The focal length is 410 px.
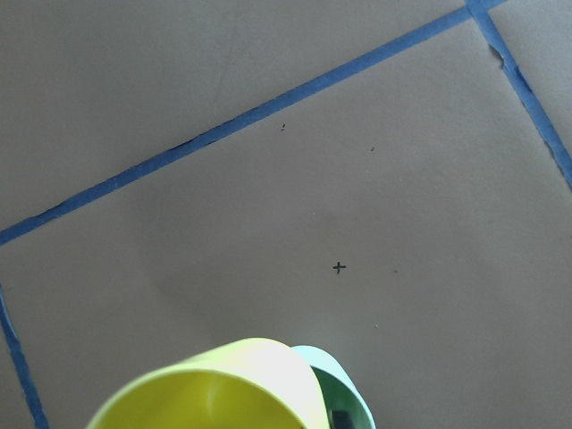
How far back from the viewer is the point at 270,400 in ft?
0.573

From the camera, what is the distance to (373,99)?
28.9cm

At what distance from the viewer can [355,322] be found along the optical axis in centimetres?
27.7

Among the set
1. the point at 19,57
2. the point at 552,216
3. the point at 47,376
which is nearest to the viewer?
the point at 552,216

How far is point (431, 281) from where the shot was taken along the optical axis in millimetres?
275

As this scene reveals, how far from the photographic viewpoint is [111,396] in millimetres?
287

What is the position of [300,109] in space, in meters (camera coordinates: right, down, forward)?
(0.010, -0.074, 0.293)

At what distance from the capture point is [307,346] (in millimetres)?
274

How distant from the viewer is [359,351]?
0.901 ft

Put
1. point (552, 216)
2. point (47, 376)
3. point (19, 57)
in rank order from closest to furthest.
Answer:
point (552, 216)
point (47, 376)
point (19, 57)

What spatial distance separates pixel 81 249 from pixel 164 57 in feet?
0.503

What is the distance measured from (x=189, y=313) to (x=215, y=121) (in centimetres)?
13.7

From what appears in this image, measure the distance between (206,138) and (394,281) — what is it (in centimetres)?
16.5

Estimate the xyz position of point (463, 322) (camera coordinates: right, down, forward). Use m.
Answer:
(0.115, 0.071, 0.271)

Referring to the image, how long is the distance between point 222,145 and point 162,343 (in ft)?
0.478

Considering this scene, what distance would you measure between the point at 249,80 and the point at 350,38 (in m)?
0.078

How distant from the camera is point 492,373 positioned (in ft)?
0.873

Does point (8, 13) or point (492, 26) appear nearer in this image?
point (492, 26)

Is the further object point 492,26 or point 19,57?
point 19,57

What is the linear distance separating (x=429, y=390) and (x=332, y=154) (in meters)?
0.169

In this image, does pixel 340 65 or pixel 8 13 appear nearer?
pixel 340 65

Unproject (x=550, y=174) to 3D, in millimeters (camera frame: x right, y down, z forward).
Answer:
(175, -26, 274)

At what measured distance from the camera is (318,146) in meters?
0.290
